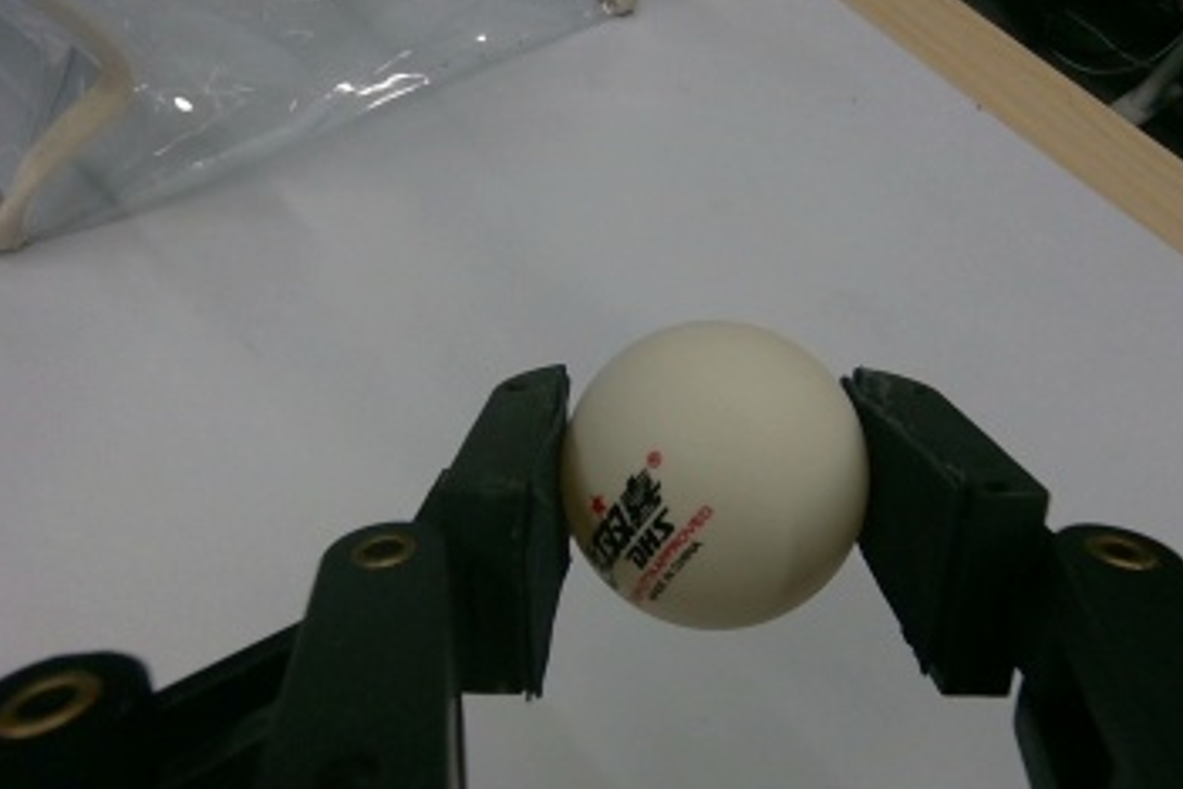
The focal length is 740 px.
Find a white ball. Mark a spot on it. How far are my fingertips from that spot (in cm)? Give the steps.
Where the fingertips would meet: pixel (707, 426), depth ~ 11.2 cm
White ball: pixel (712, 453), depth ~ 7.4 cm
Forward = object depth - fingertip depth = 7.4 - 11.2 = -3.8 cm
Right of the fingertips ~ -0.2 cm
Down from the fingertips ~ 0.1 cm
Total distance = sqrt(forward**2 + right**2 + down**2) = sqrt((-3.8)**2 + (-0.2)**2 + 0.1**2) = 3.8 cm
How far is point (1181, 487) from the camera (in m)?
0.238
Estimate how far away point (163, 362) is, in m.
0.205
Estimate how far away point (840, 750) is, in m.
0.183
